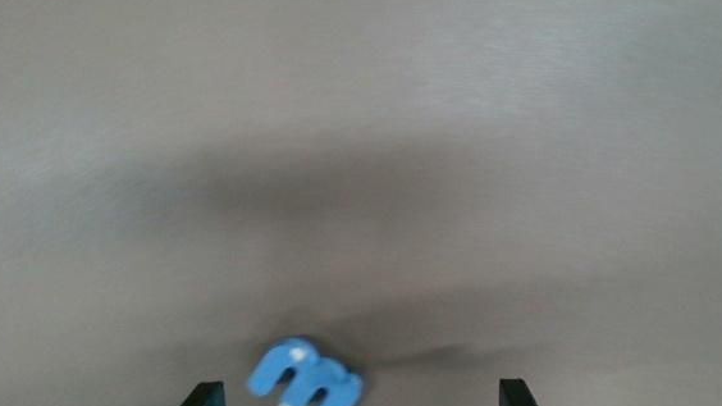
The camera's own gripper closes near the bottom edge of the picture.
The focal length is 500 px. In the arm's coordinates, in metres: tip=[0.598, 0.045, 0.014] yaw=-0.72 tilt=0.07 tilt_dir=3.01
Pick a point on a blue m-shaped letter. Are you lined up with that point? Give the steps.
Blue m-shaped letter: at (304, 383)
Spot straight below the gripper: (368, 363)
Offset right in the image ~ -0.022 m
Offset up in the image ~ -0.004 m
Image right, in the arm's axes = (cos(yaw), sin(yaw)) = (cos(-0.72), sin(-0.72)) = (0.752, -0.659)
Image up, in the arm's axes = (-sin(yaw), cos(yaw)) = (0.659, 0.752)
Move = offset right * image right + offset up * image up = -0.022 * (0.752, -0.659) + (-0.004) * (0.659, 0.752) = (-0.019, 0.011) m
New position = tip + move = (0.598, 0.045) + (-0.019, 0.011) = (0.579, 0.056) m
Distance to move = sqrt((-0.019)**2 + 0.011**2) = 0.022 m
Lined up (within 0.02 m)? 0.022 >= 0.02, so no
